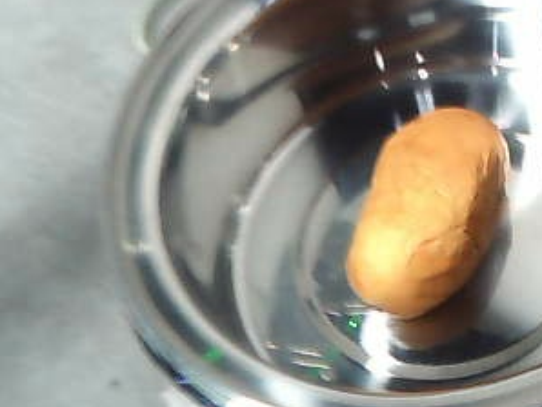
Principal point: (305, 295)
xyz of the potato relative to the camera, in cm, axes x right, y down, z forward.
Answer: [4.7, -2.8, 31.1]
